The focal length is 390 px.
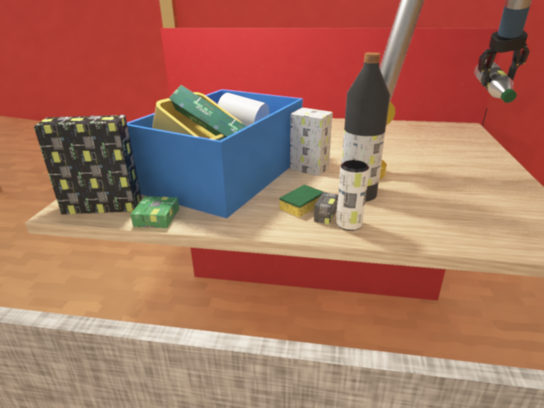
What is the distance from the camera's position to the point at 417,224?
800 millimetres

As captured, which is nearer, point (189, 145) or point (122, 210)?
point (189, 145)

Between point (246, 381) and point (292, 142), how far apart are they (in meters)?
0.716

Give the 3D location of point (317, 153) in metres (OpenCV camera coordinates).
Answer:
(0.116, -0.128, 0.984)

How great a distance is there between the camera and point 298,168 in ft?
3.396

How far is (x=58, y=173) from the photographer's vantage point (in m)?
0.806

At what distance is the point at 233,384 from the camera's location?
38.8cm

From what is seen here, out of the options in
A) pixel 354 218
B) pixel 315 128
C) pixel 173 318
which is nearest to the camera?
pixel 354 218

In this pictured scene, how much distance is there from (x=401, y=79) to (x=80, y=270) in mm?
1757

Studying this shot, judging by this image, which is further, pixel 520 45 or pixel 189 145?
pixel 520 45

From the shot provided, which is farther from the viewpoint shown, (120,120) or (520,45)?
(520,45)

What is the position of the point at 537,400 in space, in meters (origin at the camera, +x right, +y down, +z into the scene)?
(0.226, 0.167, 0.332)

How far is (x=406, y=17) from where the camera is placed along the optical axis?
2.712 ft

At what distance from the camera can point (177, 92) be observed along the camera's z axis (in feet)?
2.889

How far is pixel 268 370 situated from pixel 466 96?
51.50 inches

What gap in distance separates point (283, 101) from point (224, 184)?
0.384m

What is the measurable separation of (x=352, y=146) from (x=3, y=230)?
2.374 m

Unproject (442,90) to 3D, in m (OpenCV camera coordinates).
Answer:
(0.592, -0.396, 1.358)

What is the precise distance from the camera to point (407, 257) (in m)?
0.717

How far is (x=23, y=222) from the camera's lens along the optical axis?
2.448 meters

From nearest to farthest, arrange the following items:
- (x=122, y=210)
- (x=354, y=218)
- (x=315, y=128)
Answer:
(x=354, y=218)
(x=122, y=210)
(x=315, y=128)

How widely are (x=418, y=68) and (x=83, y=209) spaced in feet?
3.732

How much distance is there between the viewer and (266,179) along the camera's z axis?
0.956m
